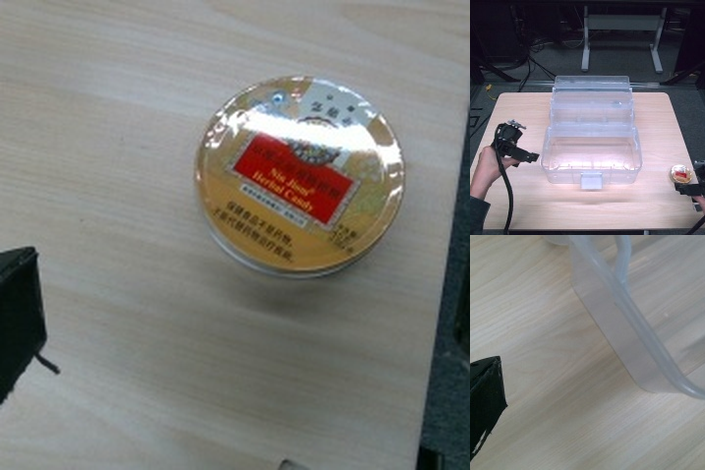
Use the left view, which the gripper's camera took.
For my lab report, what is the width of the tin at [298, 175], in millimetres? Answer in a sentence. Measured across, the tin at [298, 175] comes to 69 millimetres.
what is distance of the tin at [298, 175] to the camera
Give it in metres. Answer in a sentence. In this image, the depth of the tin at [298, 175] is roughly 0.141 metres.
